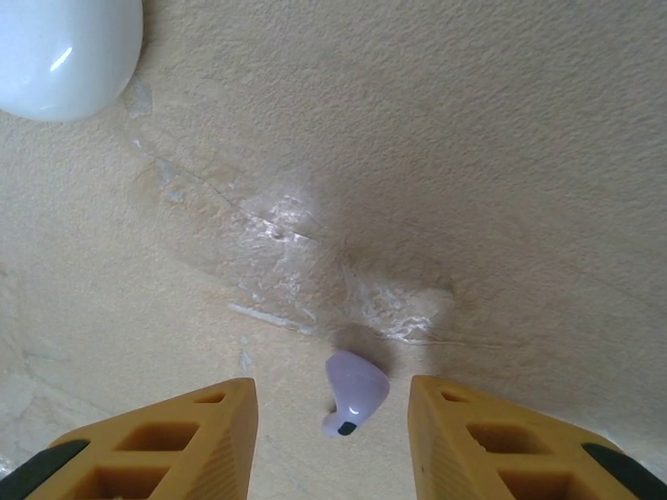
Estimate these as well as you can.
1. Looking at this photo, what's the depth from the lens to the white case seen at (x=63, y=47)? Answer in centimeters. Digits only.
7.3
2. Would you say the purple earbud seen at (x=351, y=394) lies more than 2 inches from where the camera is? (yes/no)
Yes
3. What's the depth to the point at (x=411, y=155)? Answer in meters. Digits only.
0.077
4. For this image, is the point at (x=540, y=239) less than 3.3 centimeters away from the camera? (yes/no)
No
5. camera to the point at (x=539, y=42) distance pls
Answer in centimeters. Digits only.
6.2
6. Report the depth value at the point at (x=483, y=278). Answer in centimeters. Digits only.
8.3
